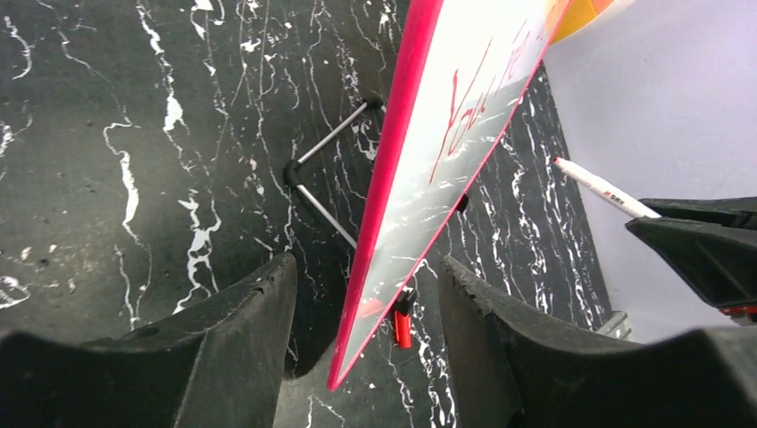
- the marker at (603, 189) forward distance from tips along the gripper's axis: 9.3 centimeters
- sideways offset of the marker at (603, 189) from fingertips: 15.4 centimeters right
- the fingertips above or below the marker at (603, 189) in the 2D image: below
